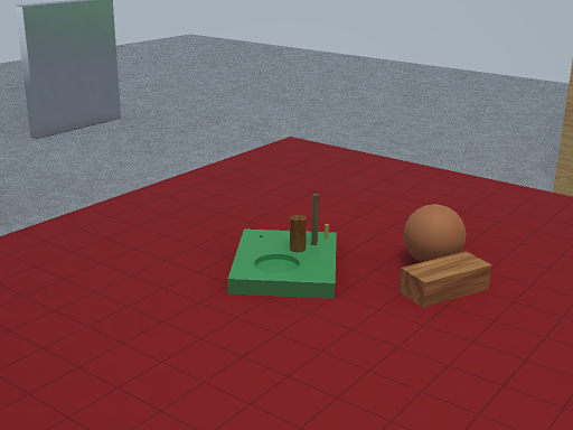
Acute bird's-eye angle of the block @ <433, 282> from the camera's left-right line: 29 degrees
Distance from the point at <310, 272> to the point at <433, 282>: 12.4 centimeters
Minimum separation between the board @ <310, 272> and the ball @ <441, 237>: 7.4 centimeters
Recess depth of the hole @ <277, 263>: 0.6 centimeters
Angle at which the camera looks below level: 21 degrees
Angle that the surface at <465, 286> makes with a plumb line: 0 degrees
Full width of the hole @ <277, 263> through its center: 4.8 centimeters
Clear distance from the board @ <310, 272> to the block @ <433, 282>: 6.5 centimeters
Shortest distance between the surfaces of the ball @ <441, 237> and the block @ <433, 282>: 0.6 centimeters
